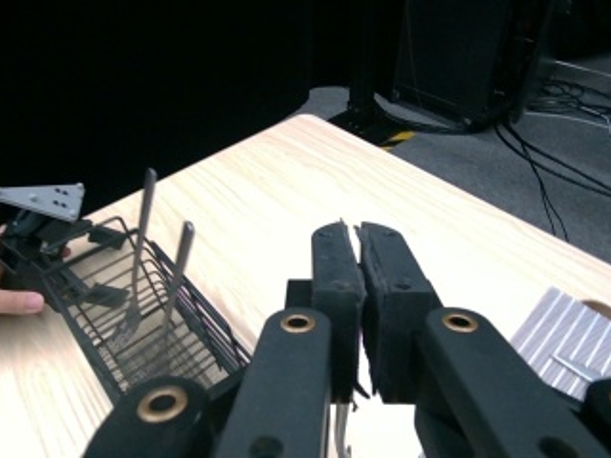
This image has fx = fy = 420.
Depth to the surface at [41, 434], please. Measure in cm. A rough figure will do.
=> The camera is 37 cm from the surface at [41, 434].
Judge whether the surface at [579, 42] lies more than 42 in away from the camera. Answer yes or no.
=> Yes.
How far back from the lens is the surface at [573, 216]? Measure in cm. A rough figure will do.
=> Close to 140 cm.
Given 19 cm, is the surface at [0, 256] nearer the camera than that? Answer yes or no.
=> No.
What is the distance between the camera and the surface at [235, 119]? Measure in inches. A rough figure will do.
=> It's 60 in away.
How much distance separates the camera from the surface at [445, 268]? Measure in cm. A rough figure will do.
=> It's roughly 48 cm from the lens.
